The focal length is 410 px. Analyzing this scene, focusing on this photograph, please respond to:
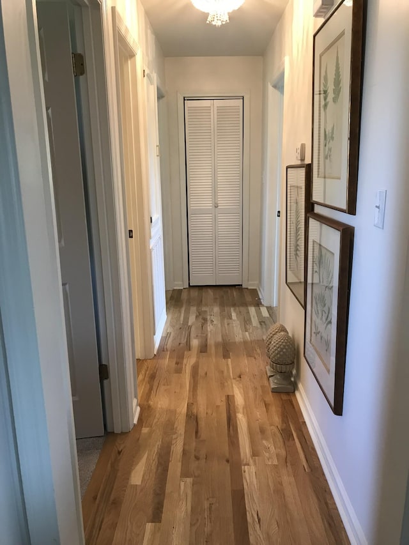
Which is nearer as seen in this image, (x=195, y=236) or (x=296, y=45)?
(x=296, y=45)

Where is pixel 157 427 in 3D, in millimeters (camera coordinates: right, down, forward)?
(-263, 865, 2312)

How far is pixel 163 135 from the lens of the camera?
451 cm

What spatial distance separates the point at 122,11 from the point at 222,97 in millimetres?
2364

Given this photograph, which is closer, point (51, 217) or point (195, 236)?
point (51, 217)

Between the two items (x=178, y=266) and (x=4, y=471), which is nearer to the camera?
(x=4, y=471)

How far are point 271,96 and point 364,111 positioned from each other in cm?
265

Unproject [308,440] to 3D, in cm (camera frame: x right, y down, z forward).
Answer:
(55, 88, 217)

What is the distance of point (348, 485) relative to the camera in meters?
1.65

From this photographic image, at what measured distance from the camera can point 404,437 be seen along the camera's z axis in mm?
1103

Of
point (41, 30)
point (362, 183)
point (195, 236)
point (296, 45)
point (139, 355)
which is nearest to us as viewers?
point (362, 183)

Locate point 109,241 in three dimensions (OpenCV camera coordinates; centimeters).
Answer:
(-46, -15, 202)

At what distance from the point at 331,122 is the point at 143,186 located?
144 centimetres

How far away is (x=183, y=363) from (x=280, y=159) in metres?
2.16

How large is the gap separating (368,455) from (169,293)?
11.6 feet

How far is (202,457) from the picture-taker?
6.77 ft

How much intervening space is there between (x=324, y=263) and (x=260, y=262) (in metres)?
2.94

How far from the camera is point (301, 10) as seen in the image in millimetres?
2406

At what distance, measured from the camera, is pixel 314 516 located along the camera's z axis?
5.55 feet

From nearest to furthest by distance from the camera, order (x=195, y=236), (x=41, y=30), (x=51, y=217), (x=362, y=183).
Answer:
(x=51, y=217)
(x=362, y=183)
(x=41, y=30)
(x=195, y=236)

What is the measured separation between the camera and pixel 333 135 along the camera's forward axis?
172cm

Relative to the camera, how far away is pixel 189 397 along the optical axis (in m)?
2.62

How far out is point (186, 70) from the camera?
436 centimetres
